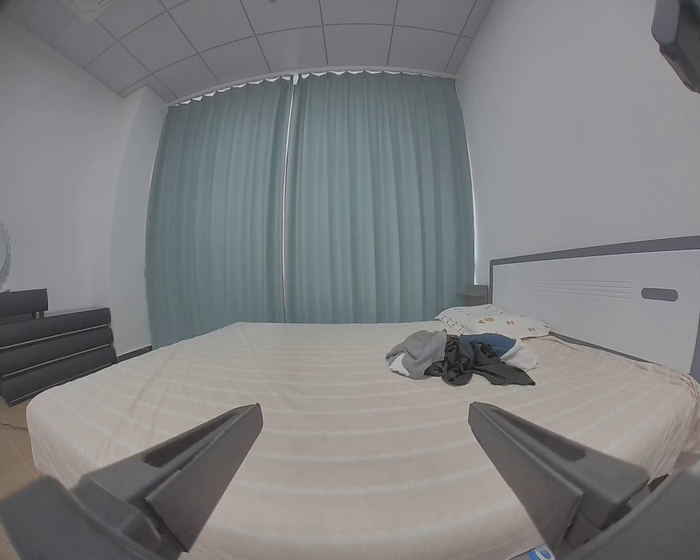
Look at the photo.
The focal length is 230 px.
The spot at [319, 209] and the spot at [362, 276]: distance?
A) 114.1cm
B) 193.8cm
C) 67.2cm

C

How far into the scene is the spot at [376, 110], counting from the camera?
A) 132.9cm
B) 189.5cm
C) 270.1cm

B

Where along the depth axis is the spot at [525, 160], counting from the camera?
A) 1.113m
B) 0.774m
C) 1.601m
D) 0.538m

A

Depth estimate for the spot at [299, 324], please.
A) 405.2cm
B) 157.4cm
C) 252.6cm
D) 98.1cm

B

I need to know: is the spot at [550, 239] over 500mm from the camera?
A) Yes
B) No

A

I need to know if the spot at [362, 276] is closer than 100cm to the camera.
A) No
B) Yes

A

